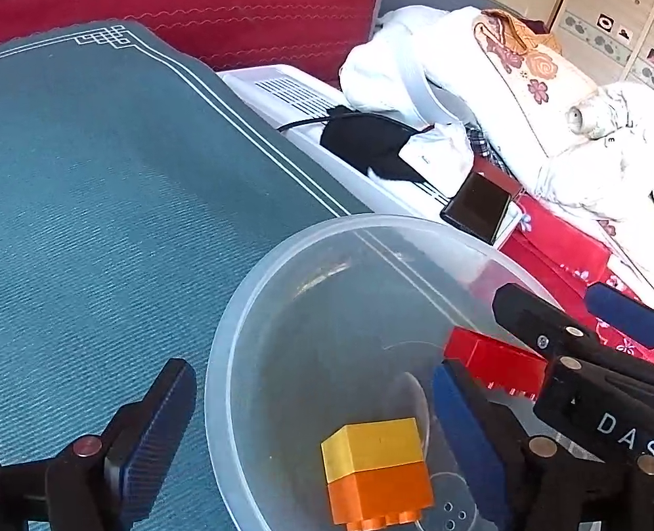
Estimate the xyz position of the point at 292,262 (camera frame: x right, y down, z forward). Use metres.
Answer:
(-0.016, -0.002, 0.191)

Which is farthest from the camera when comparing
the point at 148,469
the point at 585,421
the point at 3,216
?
the point at 3,216

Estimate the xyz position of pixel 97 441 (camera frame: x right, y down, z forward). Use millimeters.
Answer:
(-48, 37, 70)

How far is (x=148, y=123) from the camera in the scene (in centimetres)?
28.7

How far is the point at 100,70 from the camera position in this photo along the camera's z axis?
0.328 m

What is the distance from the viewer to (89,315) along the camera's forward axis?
0.569 feet

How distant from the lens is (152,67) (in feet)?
1.149

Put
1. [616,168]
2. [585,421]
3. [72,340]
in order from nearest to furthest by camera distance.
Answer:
[585,421] → [72,340] → [616,168]

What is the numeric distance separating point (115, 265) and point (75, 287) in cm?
2.6

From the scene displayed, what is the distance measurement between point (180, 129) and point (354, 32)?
0.878 meters

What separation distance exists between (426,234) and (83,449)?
0.686 ft

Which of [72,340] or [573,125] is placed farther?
[573,125]

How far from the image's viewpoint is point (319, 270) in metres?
0.206

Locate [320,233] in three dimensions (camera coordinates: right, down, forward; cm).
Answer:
(-0.3, -1.6, 20.4)

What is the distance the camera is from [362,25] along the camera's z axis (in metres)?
0.975

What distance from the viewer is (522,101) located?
0.967 m

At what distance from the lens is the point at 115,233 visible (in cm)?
21.0

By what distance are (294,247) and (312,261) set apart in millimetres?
14

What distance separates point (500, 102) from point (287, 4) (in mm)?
606

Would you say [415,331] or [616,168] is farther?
[616,168]

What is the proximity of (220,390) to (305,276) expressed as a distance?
0.077 metres

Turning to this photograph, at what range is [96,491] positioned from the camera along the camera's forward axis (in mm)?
59

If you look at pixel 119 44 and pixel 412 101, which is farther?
pixel 412 101
